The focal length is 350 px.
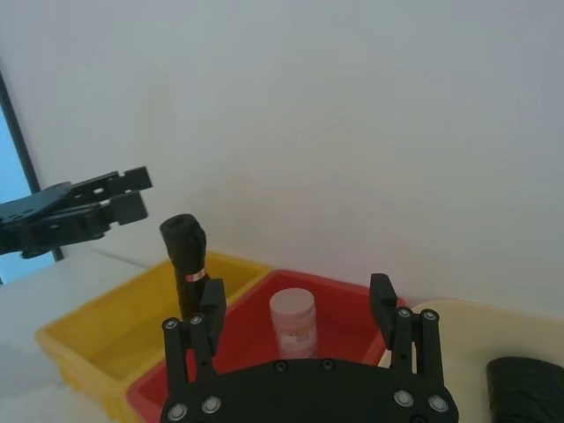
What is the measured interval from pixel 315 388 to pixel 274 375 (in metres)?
0.014

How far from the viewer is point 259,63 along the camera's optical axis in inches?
15.68

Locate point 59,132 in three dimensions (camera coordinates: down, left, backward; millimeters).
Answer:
(-165, 467, -716)

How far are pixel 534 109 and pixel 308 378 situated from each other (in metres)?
0.276

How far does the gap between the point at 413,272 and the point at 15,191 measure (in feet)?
3.200

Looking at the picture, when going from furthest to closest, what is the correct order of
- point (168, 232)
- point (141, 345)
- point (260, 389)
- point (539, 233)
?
1. point (141, 345)
2. point (168, 232)
3. point (539, 233)
4. point (260, 389)

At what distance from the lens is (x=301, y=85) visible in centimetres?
37.8

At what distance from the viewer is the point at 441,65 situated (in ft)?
0.952

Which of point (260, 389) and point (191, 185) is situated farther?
point (191, 185)

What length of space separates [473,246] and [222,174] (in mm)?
330

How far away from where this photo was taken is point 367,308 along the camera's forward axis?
1.341 feet

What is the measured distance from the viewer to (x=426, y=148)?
325mm

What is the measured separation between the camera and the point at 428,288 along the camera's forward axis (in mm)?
380

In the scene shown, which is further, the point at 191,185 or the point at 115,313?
the point at 191,185

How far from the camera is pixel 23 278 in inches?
27.11

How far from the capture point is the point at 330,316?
443mm

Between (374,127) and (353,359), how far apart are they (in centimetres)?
26.0

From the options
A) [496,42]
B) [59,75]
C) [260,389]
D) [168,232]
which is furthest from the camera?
[59,75]

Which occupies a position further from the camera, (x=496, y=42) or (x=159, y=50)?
(x=159, y=50)

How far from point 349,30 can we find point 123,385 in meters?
0.388

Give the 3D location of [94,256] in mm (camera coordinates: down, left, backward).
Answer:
(99, 414, -756)

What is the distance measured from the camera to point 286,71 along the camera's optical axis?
38.2 centimetres

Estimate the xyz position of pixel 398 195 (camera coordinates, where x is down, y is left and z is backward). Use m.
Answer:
(-0.017, -0.120, -0.360)
